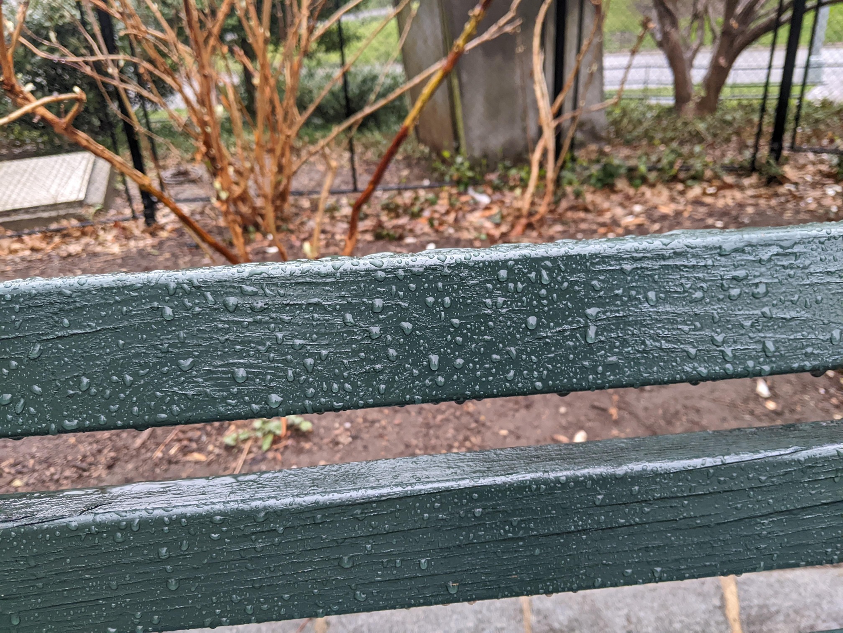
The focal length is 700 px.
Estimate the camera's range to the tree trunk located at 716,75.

3.67 m

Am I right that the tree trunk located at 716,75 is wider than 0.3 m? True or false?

false

